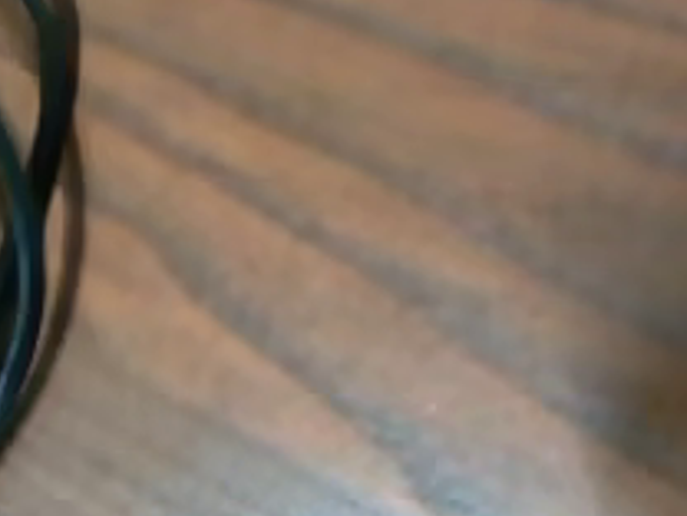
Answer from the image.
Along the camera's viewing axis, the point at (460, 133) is 15.3 cm out.
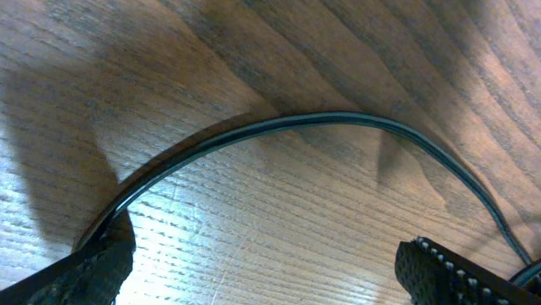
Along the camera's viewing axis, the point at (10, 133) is 7.6 cm out.
